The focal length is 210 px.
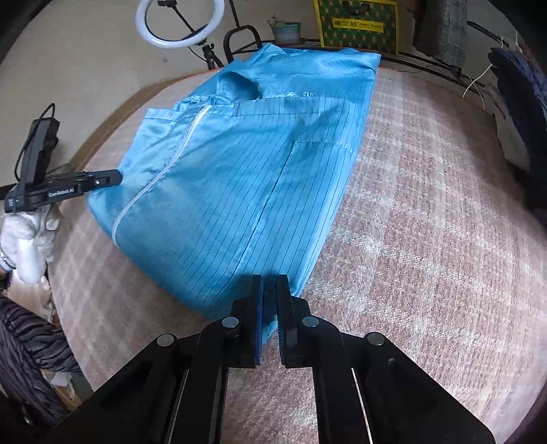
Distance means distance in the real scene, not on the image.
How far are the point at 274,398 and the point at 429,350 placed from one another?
111 millimetres

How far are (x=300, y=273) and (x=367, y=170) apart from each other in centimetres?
11.9

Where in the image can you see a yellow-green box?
(357, 25)

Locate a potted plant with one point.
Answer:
(285, 30)

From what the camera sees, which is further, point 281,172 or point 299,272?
point 281,172

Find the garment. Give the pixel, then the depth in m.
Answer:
(246, 178), 0.159 m

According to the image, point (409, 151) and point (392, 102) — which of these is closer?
point (409, 151)

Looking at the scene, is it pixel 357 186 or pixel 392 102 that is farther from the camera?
pixel 392 102

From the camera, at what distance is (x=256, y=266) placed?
12.6 centimetres

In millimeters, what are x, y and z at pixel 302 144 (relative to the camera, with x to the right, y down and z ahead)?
(27, -67, 160)

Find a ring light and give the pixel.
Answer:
[179, 24]

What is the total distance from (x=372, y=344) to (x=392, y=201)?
13.1 cm

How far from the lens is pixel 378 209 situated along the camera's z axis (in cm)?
15.3

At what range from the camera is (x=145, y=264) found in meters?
0.14

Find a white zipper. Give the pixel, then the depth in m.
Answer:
(160, 170), 0.193 m

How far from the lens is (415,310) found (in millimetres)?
109

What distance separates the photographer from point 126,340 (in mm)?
132

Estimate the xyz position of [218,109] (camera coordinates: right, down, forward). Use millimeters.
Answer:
(-55, -127, 197)

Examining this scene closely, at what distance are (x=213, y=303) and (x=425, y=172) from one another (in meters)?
0.21

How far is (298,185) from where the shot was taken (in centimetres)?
14.5

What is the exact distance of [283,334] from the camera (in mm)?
73

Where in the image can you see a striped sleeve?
[30,345]

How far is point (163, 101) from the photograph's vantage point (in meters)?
0.38
